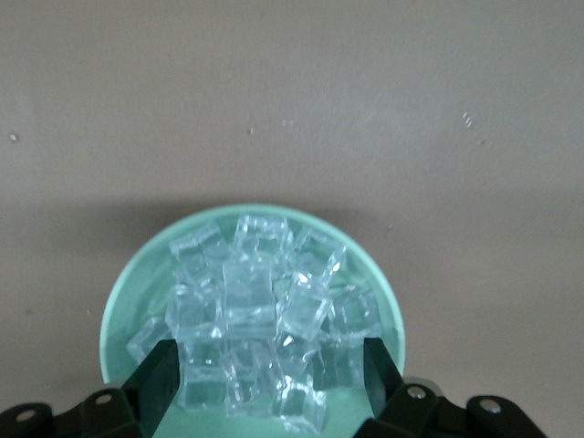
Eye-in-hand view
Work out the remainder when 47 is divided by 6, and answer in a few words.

The remainder is 5

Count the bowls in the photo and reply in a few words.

One bowl

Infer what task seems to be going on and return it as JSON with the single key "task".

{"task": "picking up clear cubes from a bowl with a gripper"}

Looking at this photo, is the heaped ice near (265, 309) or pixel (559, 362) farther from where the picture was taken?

pixel (559, 362)

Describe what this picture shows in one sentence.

A light green round bowl full of clear, ice-like cubes sits on a plain greyish-beige surface, with two black gripper fingers reaching in from the bottom edge.

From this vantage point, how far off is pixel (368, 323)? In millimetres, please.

166 mm

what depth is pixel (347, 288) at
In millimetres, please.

164 mm

